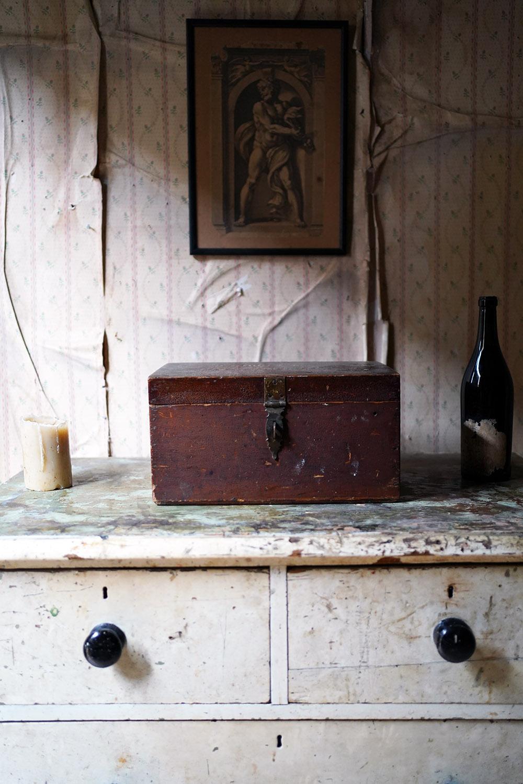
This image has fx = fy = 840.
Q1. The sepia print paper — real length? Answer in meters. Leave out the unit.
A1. 0.41

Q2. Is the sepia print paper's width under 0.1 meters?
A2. Nope.

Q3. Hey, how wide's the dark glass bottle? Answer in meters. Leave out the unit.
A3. 0.09

